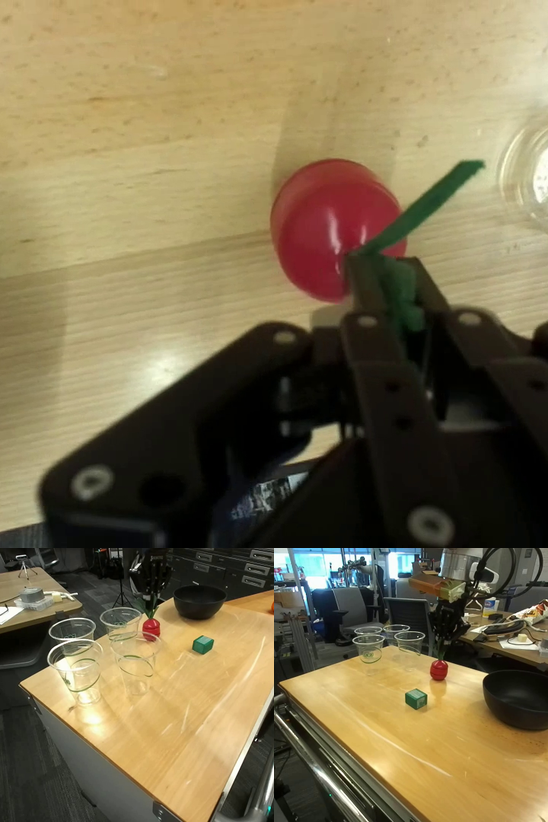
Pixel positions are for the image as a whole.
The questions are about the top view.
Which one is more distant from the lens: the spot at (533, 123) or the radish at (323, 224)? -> The spot at (533, 123)
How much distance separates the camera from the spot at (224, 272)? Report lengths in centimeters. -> 24 cm
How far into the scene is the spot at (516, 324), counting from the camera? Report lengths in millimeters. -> 269 mm
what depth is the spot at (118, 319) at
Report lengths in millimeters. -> 244 mm
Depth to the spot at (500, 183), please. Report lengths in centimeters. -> 24 cm
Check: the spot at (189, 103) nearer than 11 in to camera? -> Yes
